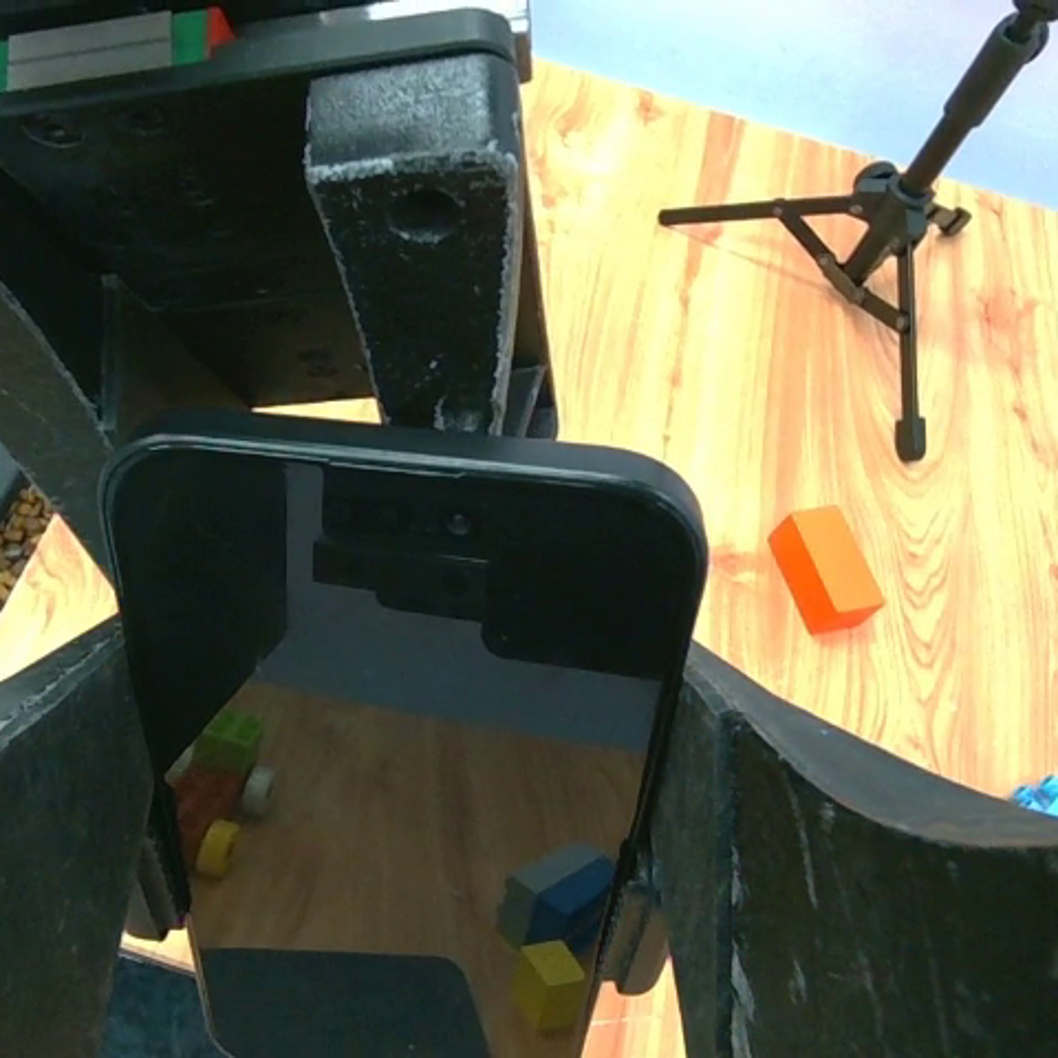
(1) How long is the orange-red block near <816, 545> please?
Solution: 5.4 centimetres.
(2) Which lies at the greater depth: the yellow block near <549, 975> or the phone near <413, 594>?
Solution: The yellow block.
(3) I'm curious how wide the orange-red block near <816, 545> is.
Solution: 3.3 centimetres.
